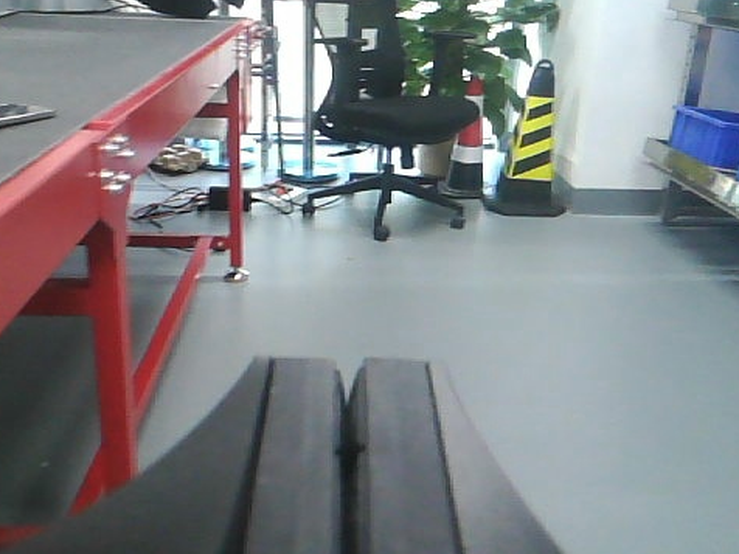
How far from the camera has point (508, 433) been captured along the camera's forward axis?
1746mm

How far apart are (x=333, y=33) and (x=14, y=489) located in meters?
2.161

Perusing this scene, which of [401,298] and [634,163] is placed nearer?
[401,298]

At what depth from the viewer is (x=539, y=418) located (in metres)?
1.806

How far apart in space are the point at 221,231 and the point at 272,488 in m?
2.871

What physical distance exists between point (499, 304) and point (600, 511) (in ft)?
3.076

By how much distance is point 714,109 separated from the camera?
10.181 feet

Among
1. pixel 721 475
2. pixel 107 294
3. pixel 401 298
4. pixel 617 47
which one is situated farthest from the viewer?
pixel 617 47

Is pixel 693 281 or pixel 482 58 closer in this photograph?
pixel 693 281

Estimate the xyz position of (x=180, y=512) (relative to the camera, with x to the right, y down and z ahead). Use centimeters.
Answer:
(-2.0, 2.5, 8.2)

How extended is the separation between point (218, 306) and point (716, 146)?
1.707 m

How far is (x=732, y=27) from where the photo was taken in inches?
96.99

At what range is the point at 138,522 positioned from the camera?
0.260ft

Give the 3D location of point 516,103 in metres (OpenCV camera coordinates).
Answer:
(0.657, -0.782, 3.435)

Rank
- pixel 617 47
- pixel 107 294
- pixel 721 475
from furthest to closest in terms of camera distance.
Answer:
pixel 617 47 → pixel 721 475 → pixel 107 294

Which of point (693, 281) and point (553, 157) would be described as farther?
point (553, 157)

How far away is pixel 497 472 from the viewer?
9.9cm

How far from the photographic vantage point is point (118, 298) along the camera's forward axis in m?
1.009

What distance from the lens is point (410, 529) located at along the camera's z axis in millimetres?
85

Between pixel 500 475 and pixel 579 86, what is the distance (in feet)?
10.750

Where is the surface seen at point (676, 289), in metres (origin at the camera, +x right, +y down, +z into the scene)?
(0.985, 0.038, 2.527)

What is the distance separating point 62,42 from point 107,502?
1.548 metres

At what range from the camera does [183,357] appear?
1.996m
